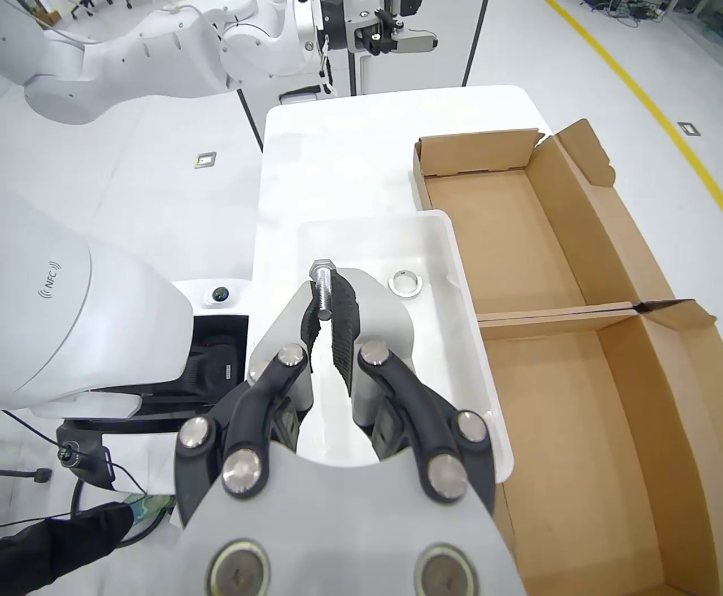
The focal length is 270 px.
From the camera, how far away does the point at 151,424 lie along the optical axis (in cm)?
70.7

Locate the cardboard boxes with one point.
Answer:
(524, 224)

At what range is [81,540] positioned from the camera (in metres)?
0.589

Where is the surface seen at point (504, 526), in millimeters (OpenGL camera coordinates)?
(176, -260, -276)

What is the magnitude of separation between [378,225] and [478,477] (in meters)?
0.347

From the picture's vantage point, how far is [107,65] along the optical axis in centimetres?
32.7

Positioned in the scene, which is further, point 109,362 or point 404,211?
point 404,211

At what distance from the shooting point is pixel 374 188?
48.4 cm

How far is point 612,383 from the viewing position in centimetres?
32.6

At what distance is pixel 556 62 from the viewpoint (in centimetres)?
168.1

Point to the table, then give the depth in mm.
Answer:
(339, 129), 565 mm

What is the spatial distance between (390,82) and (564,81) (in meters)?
1.675

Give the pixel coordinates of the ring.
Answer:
(404, 281)

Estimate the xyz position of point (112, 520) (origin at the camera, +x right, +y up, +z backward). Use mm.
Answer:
(-638, -637, -693)

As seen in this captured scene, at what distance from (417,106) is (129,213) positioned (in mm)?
1484

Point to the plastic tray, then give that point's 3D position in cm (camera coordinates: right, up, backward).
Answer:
[434, 368], at (11.6, -10.4, -35.3)

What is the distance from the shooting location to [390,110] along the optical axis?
22.41 inches

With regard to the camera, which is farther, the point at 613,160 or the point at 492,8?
the point at 492,8

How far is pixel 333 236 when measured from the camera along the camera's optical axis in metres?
0.392

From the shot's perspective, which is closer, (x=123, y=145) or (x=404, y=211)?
(x=404, y=211)

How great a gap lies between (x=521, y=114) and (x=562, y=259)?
0.357 metres
